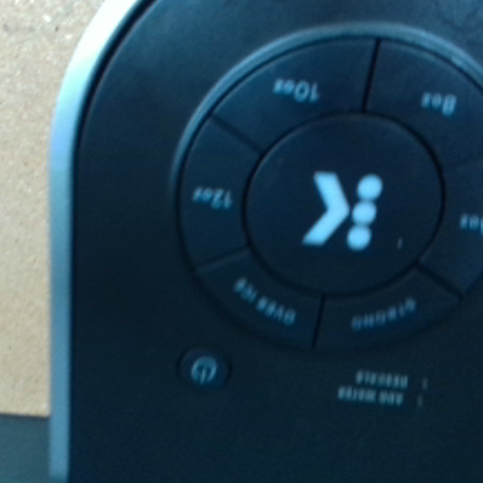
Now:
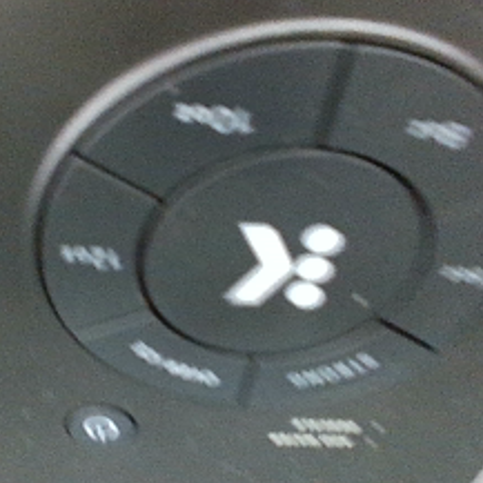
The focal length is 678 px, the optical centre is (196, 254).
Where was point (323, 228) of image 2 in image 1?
[370, 177]
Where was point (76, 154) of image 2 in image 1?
[210, 115]
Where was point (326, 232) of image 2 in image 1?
[372, 181]
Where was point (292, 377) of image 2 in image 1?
[355, 321]
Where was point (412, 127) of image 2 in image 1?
[423, 98]
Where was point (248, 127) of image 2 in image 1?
[319, 97]
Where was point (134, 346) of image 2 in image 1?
[237, 283]
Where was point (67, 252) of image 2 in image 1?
[198, 193]
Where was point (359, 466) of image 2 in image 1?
[414, 431]
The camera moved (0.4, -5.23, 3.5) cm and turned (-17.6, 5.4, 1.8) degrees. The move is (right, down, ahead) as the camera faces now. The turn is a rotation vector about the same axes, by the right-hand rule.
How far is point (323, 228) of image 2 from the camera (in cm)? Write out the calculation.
Same point in image 1: (370, 177)
Lens distortion: small
Corrected for the turn = (370, 177) rotated by (17.6, -5.4, -1.8) degrees = (309, -50)
Shift in y = -50 - 228 = -278 px
Pixels from centre = -50 - 254 = -304 px
Depth = (focal length · move down - pixels from centre · move ahead) / shift = (678 · (-5.23) - (-304) · 3.5) / (-278) = (-3545.94 - (-1064)) / (-278) = -2481.94 / (-278) = 8.9 cm
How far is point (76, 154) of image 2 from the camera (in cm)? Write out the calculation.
Same point in image 1: (210, 115)
Lens distortion: small
Corrected for the turn = (210, 115) rotated by (17.6, -5.4, -1.8) degrees = (135, -125)
Shift in y = -125 - 154 = -279 px
Pixels from centre = -125 - 254 = -379 px
Depth = (focal length · move down - pixels from centre · move ahead) / shift = (678 · (-5.23) - (-379) · 3.5) / (-279) = (-3545.94 - (-1326.5)) / (-279) = -2219.44 / (-279) = 8.0 cm
